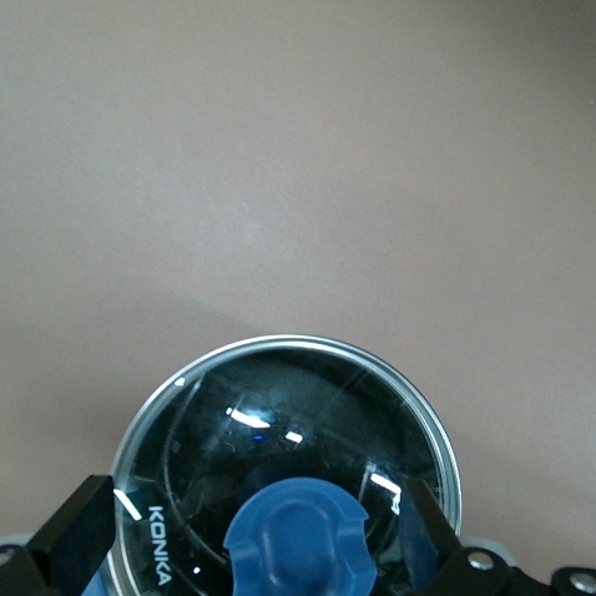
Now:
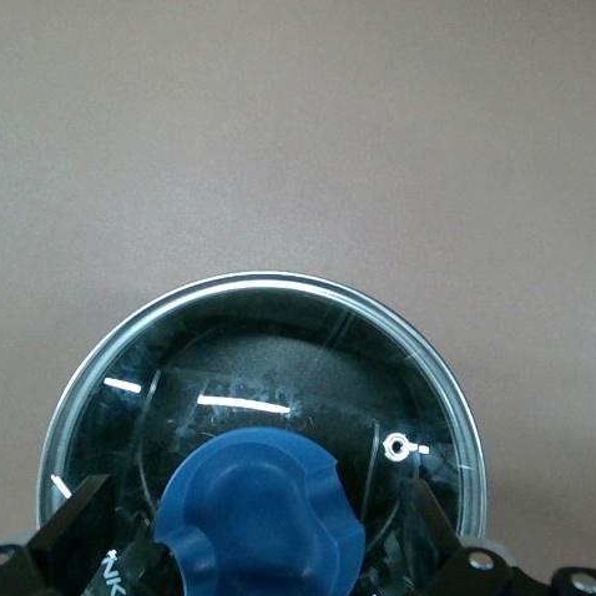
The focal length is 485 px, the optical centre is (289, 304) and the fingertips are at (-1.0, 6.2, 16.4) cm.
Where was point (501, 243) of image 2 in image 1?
[504, 337]
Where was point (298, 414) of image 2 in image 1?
[313, 444]
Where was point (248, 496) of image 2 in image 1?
[294, 527]
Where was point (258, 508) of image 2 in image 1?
[300, 537]
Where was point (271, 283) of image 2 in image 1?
[319, 346]
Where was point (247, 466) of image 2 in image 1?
[297, 504]
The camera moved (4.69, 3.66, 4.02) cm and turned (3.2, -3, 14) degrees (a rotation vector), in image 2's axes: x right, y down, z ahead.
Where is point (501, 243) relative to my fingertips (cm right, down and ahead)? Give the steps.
In image 1: (504, 337)
Lens distortion: small
Corrected for the turn = (504, 337) rotated by (-3.2, 3, -14) degrees = (540, 307)
Parallax in y = 307 - 243 = 64 px
Pixels from centre = 307 - 304 = 3 px
Depth = (focal length · move down - pixels from centre · move ahead) / parallax = (485 · 3.66 - 3 · 4.02) / 64 = (1775.1 - 12.06) / 64 = 1763.04 / 64 = 27.5 cm
Right of the camera = (x - centre x) · depth / focal length = (501 - 289) · 27.5 / 485 = 12.0 cm
Down from the camera = (y - centre y) · depth / focal length = (243 - 304) · 27.5 / 485 = -3.5 cm
Offset = (right, down, depth) - fingertips = (12.0, -3.5, 27.5) - (-1.0, 6.2, 16.4) = (13.0, -9.7, 11.1) cm
Between the fingers? no
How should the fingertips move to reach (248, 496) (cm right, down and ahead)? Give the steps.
In image 1: (294, 527)
Lens distortion: small
Corrected for the turn = (294, 527) rotated by (-3.2, 3, -14) degrees = (379, 550)
Parallax in x = 379 - 248 = 131 px
Pixels from centre = 379 - 289 = 90 px
Depth = (focal length · move right - pixels from centre · move ahead) / parallax = (485 · 4.69 - 90 · 4.02) / 131 = (2274.65 - 361.8) / 131 = 1912.85 / 131 = 14.6 cm
Right of the camera = (x - centre x) · depth / focal length = (248 - 289) · 14.6 / 485 = -1.2 cm
Down from the camera = (y - centre y) · depth / focal length = (496 - 304) · 14.6 / 485 = 5.8 cm
Offset = (right, down, depth) - fingertips = (-1.2, 5.8, 14.6) - (-1.0, 6.2, 16.4) = (-0.2, -0.4, -1.8) cm
Between the fingers? yes
